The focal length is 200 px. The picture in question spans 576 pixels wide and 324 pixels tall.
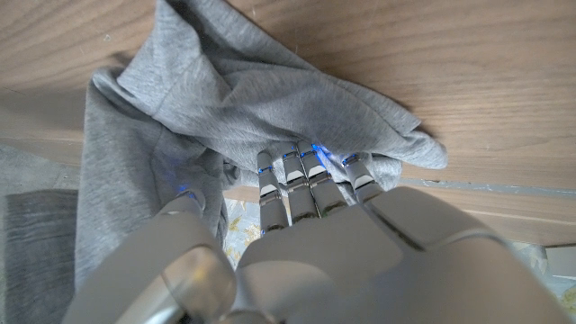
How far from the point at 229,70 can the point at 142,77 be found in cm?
5.7

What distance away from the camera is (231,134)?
0.145 metres

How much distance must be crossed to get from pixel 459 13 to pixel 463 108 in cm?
6.0

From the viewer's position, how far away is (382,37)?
0.307ft

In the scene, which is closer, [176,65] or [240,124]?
[176,65]

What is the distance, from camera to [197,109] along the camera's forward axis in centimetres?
13.0

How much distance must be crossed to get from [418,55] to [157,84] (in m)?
0.147

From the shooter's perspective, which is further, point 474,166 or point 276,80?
point 474,166

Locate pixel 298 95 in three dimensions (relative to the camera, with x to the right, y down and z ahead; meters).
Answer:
(0.008, -0.038, 0.115)

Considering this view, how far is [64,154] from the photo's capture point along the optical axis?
1.449 feet

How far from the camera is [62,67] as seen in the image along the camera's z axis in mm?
163

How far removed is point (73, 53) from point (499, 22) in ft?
0.819

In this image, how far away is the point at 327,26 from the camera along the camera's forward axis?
0.094m

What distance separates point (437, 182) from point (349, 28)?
190 mm

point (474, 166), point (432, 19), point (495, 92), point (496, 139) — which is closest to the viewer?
point (432, 19)

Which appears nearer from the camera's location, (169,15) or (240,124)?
(169,15)

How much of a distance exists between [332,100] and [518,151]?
0.146 metres

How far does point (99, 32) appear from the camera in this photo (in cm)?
12.4

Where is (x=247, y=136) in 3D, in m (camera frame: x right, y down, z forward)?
(-0.026, -0.020, 0.144)

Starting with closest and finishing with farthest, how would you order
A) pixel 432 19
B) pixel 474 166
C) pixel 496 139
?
pixel 432 19
pixel 496 139
pixel 474 166

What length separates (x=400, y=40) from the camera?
3.68 inches

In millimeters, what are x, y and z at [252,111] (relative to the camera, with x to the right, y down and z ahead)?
(-20, -32, 126)

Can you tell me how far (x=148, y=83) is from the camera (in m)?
0.127
